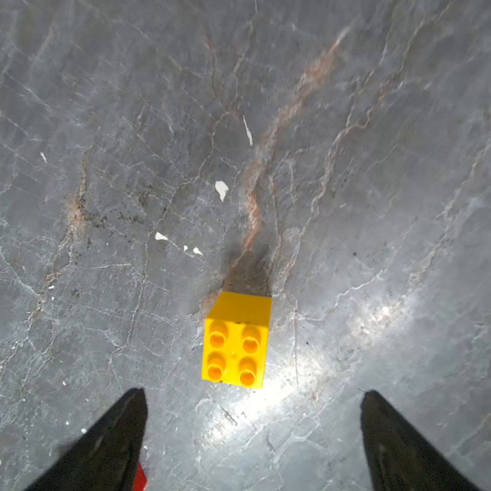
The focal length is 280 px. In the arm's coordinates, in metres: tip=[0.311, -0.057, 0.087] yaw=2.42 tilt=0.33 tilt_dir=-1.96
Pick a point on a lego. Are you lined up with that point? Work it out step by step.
Lego: pixel (239, 316)
Spot straight below the gripper: (268, 342)
Gap right in the picture ≈ -0.016 m
Gap up in the picture ≈ 0.010 m
Picture right, in the arm's axes = (cos(yaw), sin(yaw)) = (cos(2.42), sin(2.42)) = (-0.751, 0.661)
Picture up, in the arm's axes = (-sin(yaw), cos(yaw)) = (-0.661, -0.751)
Move = gap right * picture right + gap up * picture up = -0.016 * (-0.751, 0.661) + 0.010 * (-0.661, -0.751) = (0.005, -0.018) m
Goal = tip + move = (0.311, -0.057) + (0.005, -0.018) = (0.316, -0.075) m
Length of the move = sqrt(0.005^2 + (-0.018)^2) = 0.019 m
Lined up (within 0.02 m)? 0.019 < 0.02, so yes
